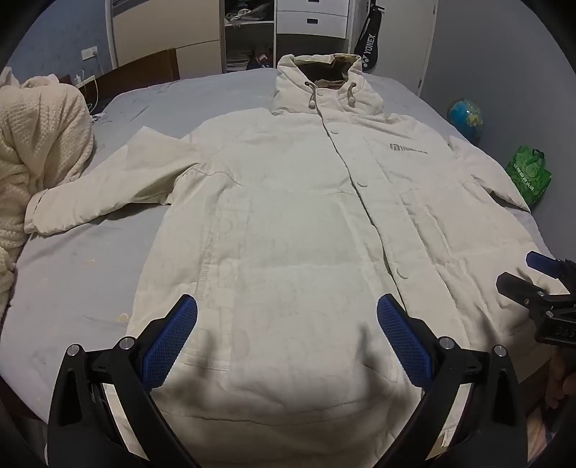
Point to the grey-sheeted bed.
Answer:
(72, 274)

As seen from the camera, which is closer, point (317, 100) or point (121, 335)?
point (121, 335)

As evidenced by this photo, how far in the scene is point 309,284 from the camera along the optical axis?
164mm

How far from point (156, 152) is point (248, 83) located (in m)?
0.568

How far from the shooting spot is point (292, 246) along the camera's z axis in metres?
0.194

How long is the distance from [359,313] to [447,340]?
0.085 meters

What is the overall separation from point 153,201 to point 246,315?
218 millimetres

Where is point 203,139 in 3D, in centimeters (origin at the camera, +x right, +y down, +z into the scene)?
(-14.4, -16.5, 33.9)

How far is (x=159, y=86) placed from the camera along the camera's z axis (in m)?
0.760

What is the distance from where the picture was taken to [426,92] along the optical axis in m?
1.535

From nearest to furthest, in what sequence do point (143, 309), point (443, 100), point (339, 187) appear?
point (143, 309) < point (339, 187) < point (443, 100)

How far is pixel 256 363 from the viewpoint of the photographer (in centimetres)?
12.4

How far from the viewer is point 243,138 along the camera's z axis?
1.113 ft

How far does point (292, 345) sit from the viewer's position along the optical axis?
0.424 ft

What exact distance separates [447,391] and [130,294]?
26.1cm

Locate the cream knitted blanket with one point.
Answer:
(40, 144)

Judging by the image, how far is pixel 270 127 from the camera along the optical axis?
1.207 ft

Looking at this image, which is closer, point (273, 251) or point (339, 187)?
point (273, 251)

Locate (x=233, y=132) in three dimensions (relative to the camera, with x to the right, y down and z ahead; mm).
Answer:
(-94, -181, 352)
